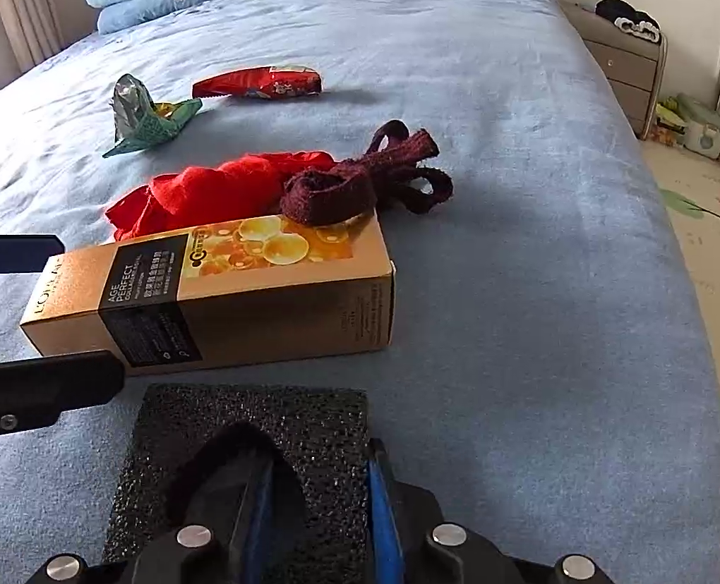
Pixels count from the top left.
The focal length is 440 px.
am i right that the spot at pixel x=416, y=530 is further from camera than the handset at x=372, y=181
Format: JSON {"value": null}
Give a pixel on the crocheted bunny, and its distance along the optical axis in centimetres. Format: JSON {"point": null, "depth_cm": null}
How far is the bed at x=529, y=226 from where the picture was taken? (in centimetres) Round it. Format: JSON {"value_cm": 20}
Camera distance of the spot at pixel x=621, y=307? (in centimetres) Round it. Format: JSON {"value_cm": 16}
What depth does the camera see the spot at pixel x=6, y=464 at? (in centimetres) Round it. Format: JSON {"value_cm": 11}
